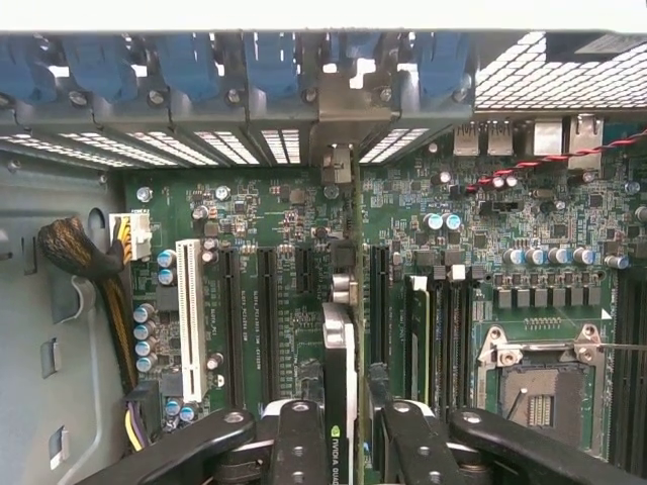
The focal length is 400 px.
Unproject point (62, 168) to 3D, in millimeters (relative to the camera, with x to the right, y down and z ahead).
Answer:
(-112, -34, 169)

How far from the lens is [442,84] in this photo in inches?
3.91

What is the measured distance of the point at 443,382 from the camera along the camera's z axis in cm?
22.5

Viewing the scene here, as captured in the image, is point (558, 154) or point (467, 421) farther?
point (558, 154)

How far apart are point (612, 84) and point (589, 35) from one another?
93 millimetres

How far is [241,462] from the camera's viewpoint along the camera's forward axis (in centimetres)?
9.2

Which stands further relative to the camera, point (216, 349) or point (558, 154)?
point (216, 349)

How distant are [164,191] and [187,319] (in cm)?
7.0

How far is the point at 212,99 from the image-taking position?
104 mm

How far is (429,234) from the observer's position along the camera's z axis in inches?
8.68

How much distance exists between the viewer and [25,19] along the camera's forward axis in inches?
2.52

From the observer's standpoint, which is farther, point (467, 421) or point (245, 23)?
point (467, 421)

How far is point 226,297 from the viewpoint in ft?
0.709

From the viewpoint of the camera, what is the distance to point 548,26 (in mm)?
68

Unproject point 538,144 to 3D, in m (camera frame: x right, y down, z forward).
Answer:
(0.105, -0.050, 0.191)

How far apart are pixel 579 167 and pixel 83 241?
22.3cm

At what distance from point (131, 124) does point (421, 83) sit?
0.078 metres
